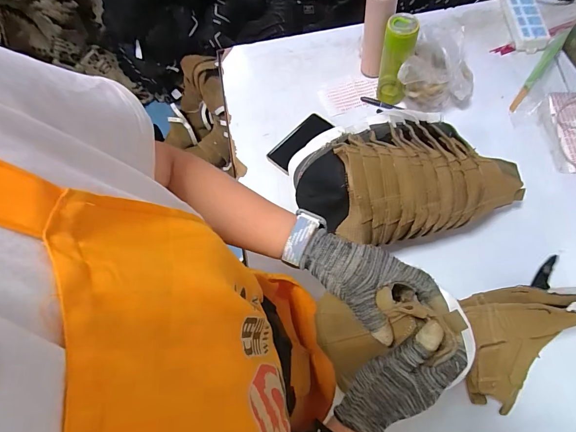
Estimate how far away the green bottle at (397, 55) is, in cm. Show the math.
Edges: (406, 13), (386, 104)
Real span ≈ 20.4 cm
Apparent span = sqrt((406 - 386)^2 + (104 - 13)^2) = 93 px
Focal length ≈ 330 px
Distance = focal length * real span / apparent span = 330 * 20.4 / 93 = 72.4 cm
